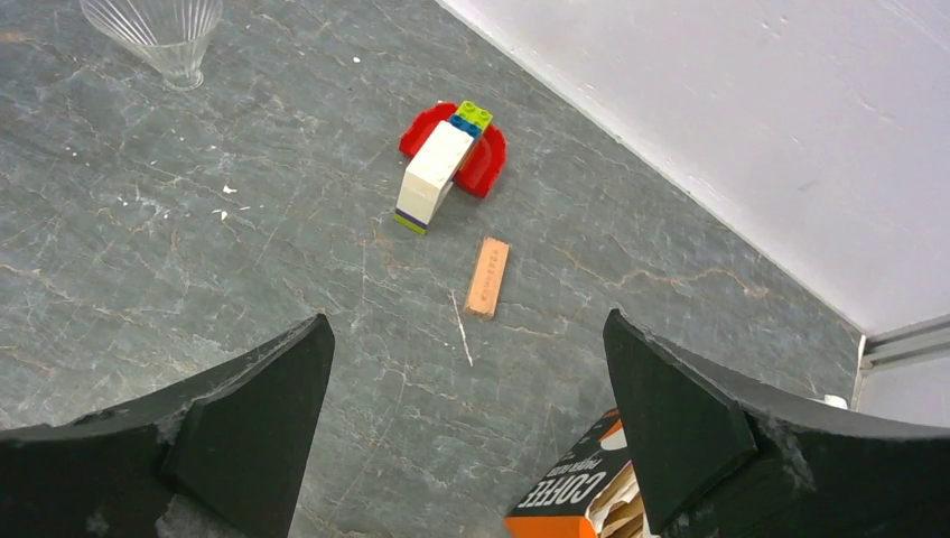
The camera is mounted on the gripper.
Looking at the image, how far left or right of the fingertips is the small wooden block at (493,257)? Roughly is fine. 2cm right.
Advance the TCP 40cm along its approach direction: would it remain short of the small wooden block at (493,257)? Nope.
